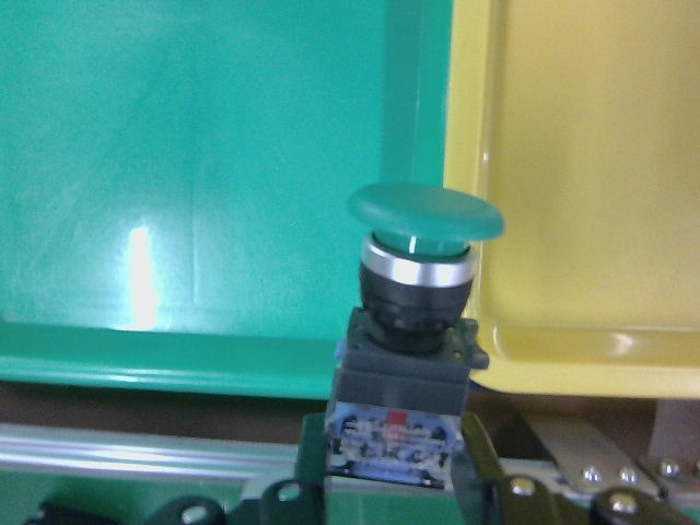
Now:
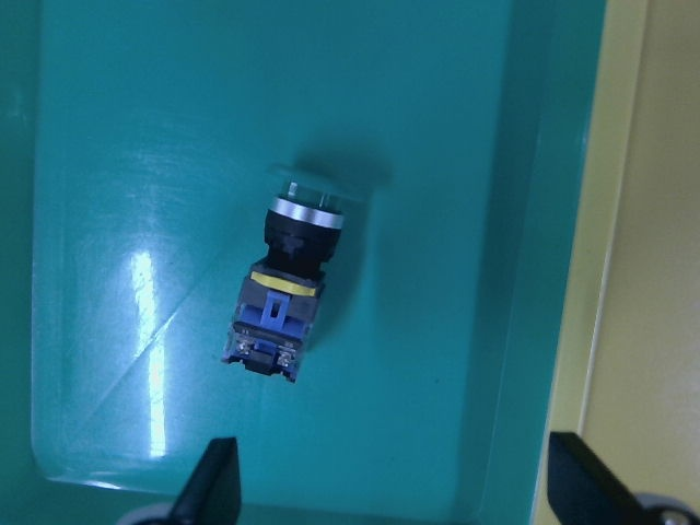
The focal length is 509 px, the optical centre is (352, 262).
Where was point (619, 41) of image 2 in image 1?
out of view
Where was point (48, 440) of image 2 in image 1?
[4, 282]
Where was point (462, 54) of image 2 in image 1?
out of view
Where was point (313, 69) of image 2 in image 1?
out of view
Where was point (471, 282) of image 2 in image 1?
[374, 107]
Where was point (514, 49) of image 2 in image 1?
out of view
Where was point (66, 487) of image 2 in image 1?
[23, 325]
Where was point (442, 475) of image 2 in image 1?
hidden
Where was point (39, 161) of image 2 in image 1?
out of view
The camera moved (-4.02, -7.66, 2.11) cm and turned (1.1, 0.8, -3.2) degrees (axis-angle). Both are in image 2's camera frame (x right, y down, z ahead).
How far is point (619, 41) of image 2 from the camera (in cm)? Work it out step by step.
Same point in image 1: out of view, so can't triangulate
Estimated depth ≈ 17.9 cm
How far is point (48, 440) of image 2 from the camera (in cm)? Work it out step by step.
Same point in image 1: (4, 282)
Lens distortion: small
With the camera's turn undone = (4, 282) rotated by (-1.1, -0.8, 3.2) degrees = (-8, 272)
Shift in y = 272 - 440 = -168 px
Pixels from centre = 272 - 262 = 10 px
Depth = (focal length × move down - pixels from centre × move ahead) / shift = (509 × (-7.66) - 10 × 2.11) / (-168) = (-3898.94 - 21.1) / (-168) = -3920.04 / (-168) = 23.3 cm
